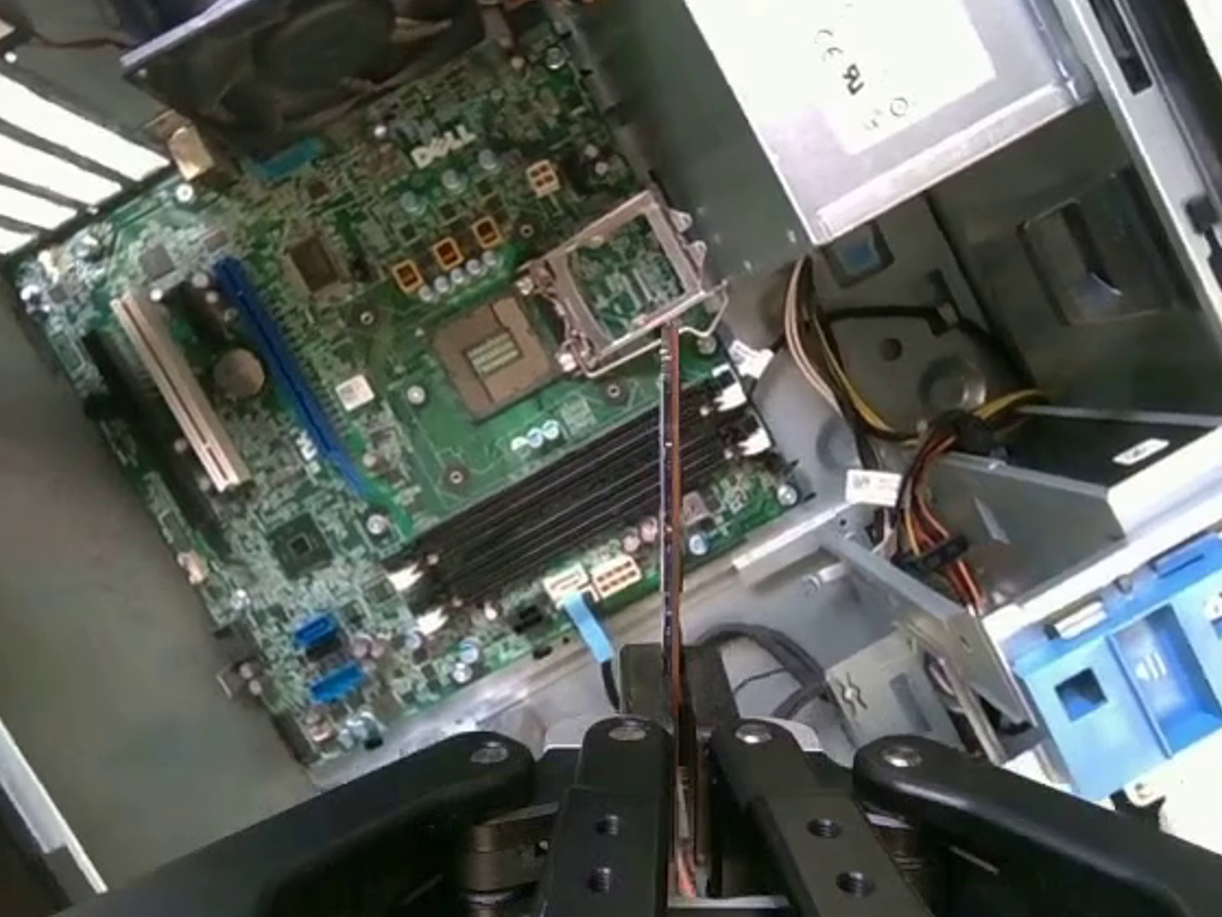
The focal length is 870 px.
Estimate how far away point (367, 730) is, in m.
0.367
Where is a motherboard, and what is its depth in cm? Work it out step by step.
Position in the image: (363, 363)
Edge pixels: (160, 523), (688, 238)
Apparent size = √((688 - 160)² + (523 - 238)²) = 600 px
Real size ≈ 24.8 cm
Distance = focal length × real size / apparent size = 870 × 24.8 / 600 = 36.0 cm
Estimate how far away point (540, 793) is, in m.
0.114
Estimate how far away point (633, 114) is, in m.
0.340
